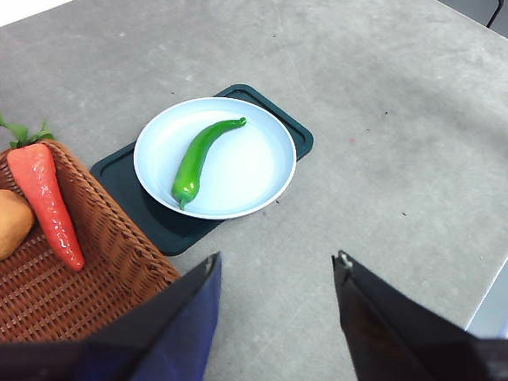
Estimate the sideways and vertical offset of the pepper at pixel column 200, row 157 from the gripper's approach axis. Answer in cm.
10 cm left and 7 cm down.
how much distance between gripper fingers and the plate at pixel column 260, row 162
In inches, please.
~16 in.
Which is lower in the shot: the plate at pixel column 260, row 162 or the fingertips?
The fingertips.
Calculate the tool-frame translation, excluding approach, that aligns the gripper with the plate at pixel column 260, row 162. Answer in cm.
3 cm left and 8 cm down.
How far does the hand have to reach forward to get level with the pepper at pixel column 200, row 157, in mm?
~355 mm.
